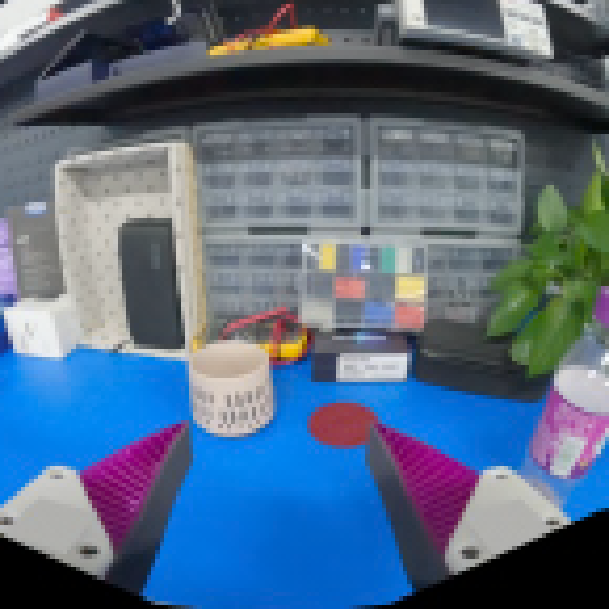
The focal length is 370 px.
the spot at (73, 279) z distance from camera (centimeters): 57.0
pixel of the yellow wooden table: no yellow wooden table visible
